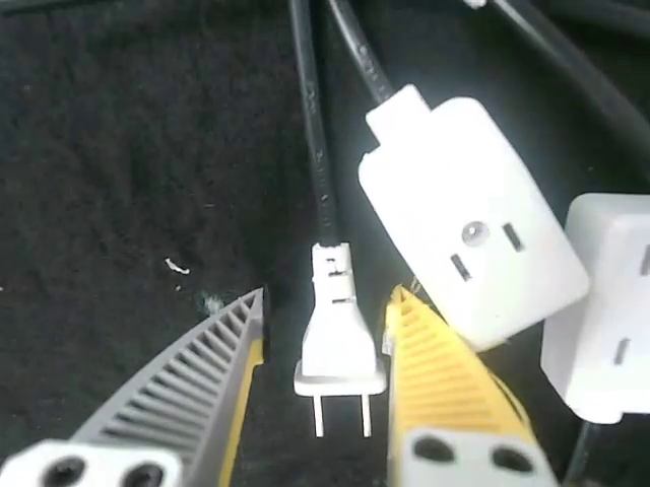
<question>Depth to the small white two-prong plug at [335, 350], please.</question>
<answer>0.114 meters</answer>
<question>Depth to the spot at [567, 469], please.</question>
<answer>0.142 meters</answer>
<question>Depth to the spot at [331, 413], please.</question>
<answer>0.143 meters</answer>
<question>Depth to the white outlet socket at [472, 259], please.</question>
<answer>0.093 meters</answer>
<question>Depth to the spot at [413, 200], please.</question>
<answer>0.091 meters</answer>
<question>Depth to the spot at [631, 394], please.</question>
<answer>0.103 meters</answer>
